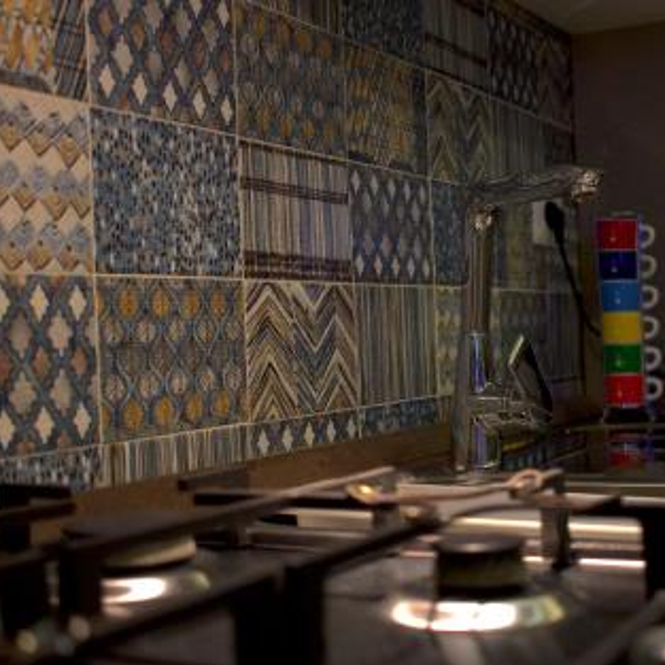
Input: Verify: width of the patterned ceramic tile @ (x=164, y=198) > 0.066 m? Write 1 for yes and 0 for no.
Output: 1
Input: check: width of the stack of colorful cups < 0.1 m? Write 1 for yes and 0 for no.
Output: 1
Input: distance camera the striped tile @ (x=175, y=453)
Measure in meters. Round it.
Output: approx. 1.6 m
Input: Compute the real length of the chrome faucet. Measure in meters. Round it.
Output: approx. 0.3 m
